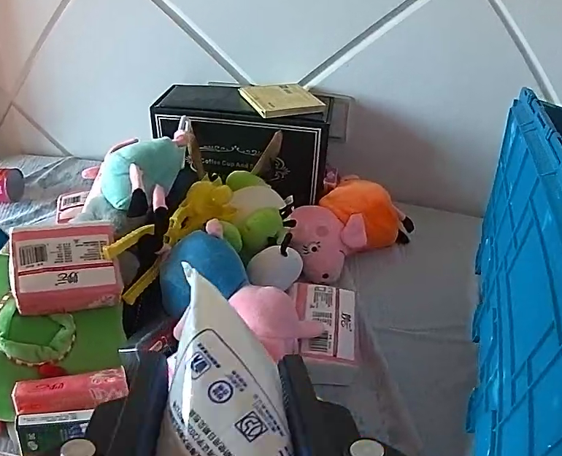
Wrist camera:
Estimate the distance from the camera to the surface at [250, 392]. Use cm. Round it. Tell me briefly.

Around 9 cm.

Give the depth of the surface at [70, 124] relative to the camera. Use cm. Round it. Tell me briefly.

Approximately 88 cm.

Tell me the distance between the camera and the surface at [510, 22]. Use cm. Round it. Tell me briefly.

The surface at [510, 22] sits about 60 cm away.

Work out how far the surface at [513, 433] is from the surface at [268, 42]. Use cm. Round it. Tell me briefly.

~66 cm

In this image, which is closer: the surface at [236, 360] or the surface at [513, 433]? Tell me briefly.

the surface at [236, 360]

